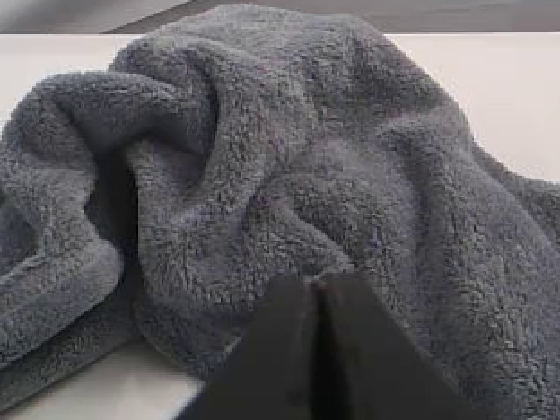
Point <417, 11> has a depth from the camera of 112.6 centimetres.
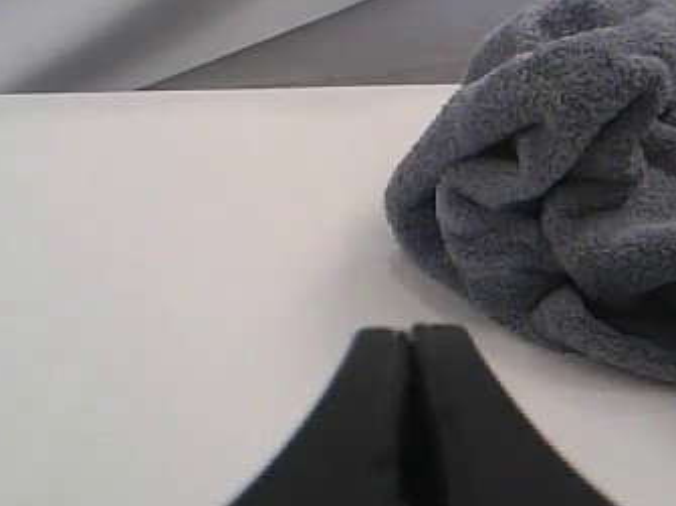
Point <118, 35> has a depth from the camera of 112.3 centimetres.
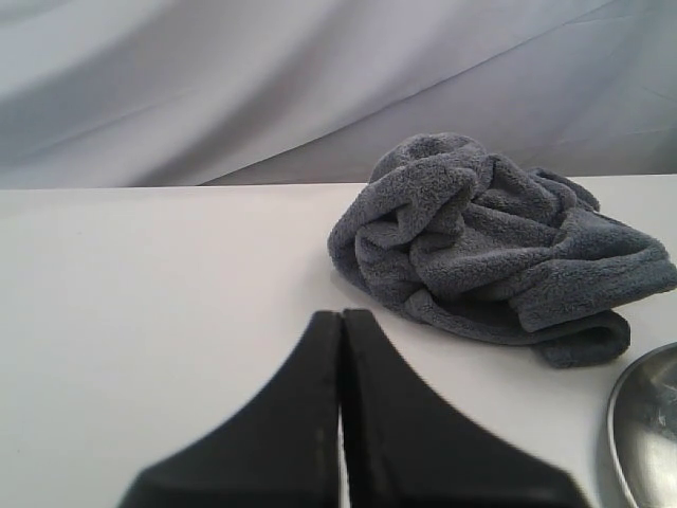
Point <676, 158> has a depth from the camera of 118.7 centimetres.
